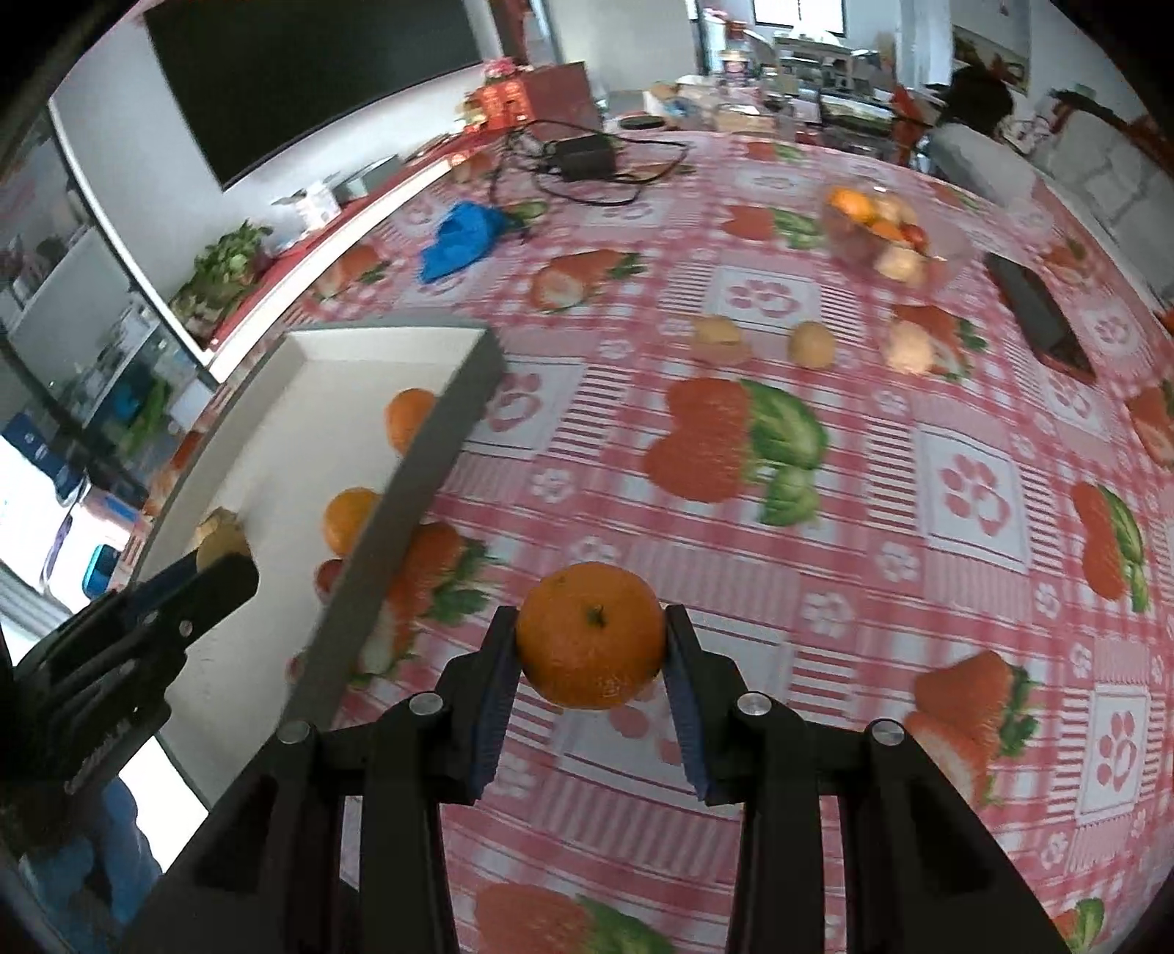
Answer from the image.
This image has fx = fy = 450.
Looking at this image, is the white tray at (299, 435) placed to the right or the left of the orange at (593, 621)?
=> left
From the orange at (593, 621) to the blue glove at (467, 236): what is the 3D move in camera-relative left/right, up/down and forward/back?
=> left 11.3 centimetres; up 26.6 centimetres; forward 25.4 centimetres
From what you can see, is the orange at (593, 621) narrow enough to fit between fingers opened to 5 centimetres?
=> yes
